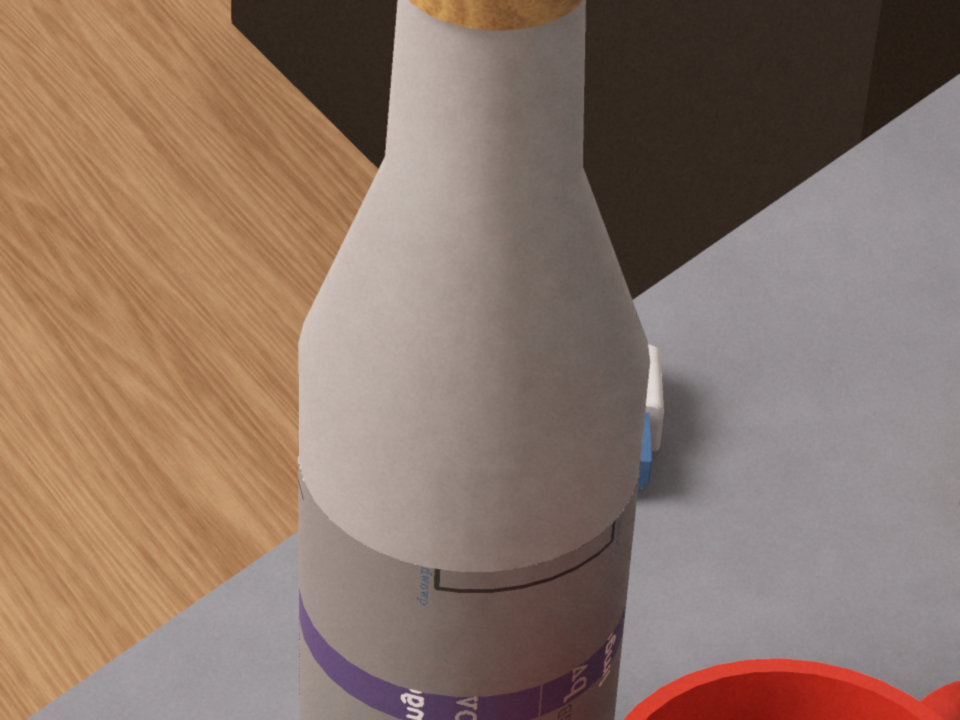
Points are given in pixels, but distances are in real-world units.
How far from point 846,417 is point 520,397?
24.0 cm

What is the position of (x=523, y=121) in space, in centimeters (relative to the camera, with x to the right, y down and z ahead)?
(0.7, -3.7, 44.4)

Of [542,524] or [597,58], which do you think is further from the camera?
[597,58]

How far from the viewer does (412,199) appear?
458 mm

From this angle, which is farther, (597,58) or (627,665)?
(597,58)

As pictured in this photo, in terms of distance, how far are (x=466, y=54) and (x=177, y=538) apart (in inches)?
54.71

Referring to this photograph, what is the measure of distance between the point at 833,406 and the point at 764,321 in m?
0.034

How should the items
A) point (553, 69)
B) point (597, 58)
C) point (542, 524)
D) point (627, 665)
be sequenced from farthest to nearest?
point (597, 58) > point (627, 665) > point (542, 524) > point (553, 69)

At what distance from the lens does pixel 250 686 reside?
0.619m

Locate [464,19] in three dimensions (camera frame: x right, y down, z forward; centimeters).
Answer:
(-0.2, -5.1, 43.2)

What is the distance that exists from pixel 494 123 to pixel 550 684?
0.377 ft

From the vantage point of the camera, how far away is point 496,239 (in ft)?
1.497

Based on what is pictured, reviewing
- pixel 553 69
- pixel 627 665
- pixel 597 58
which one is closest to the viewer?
pixel 553 69

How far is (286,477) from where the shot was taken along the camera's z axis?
1.850m

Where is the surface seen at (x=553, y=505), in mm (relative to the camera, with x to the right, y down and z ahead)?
(12, 24, 480)

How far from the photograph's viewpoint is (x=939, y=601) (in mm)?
646

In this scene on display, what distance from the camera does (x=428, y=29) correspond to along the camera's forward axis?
43.7cm

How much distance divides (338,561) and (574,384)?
5.7 centimetres

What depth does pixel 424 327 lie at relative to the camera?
0.463m

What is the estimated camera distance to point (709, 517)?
66.4cm

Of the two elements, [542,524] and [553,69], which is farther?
[542,524]

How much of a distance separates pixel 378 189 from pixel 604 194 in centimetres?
136.6

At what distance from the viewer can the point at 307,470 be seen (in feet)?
1.629
